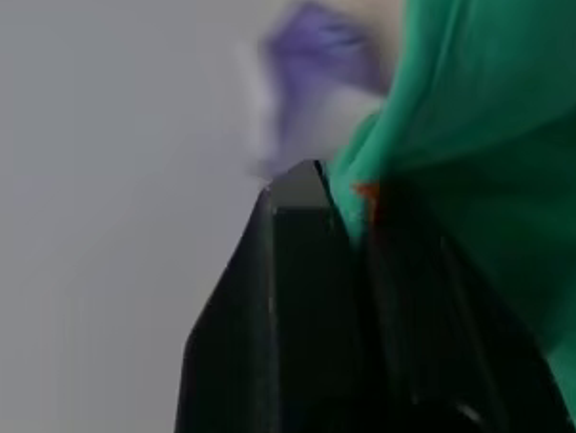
closer to camera: point 311,69 or point 386,329? Answer: Point 386,329.
Seen from the camera, which is farther off, point 256,168 or point 544,391? Answer: Point 256,168.
How far do you reckon point 399,266 is from point 311,69 in cm? Answer: Approximately 41.8 cm.
Could you figure out which of point 329,288 and point 266,126 is farther away? Answer: Point 266,126.
Depth reading at point 399,266 in cm? Answer: Approximately 7.1 cm.
Length of the straight line joining point 386,329 and point 266,126 in cm? Answer: Approximately 41.3 cm.
